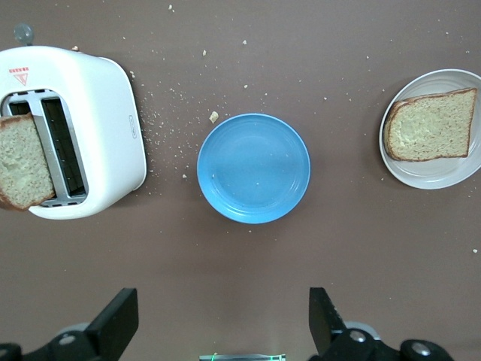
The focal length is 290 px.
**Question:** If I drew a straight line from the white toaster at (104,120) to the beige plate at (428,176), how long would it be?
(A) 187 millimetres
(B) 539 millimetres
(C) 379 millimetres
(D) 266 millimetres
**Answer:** (B)

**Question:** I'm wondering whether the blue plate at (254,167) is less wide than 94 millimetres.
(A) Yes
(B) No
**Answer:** (B)

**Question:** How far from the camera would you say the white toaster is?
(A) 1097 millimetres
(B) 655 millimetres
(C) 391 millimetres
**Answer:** (C)

